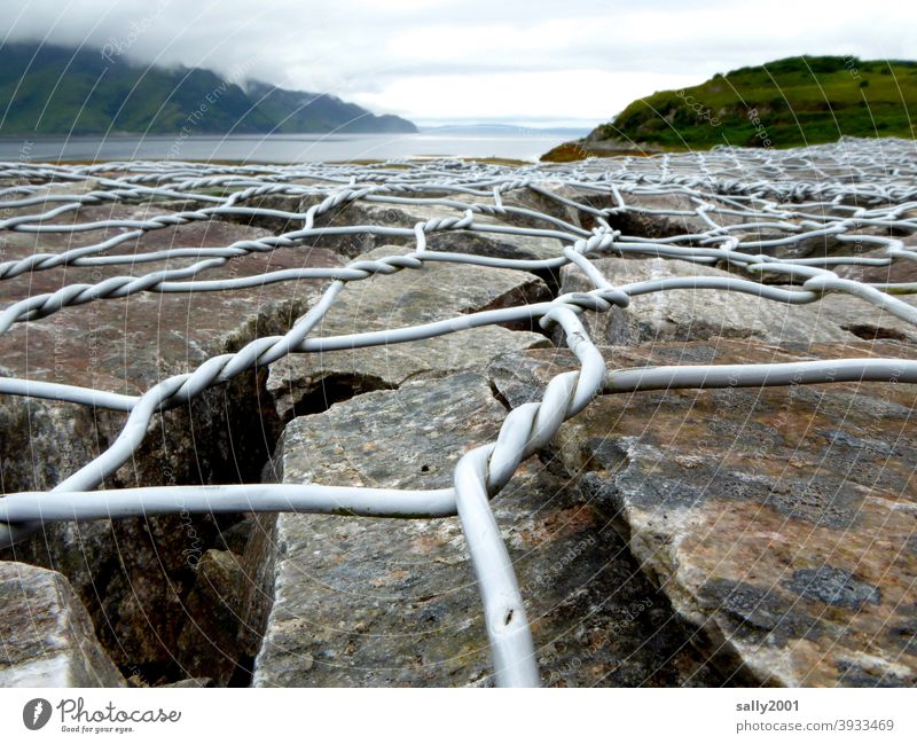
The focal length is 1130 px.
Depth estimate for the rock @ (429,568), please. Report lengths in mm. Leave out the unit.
184

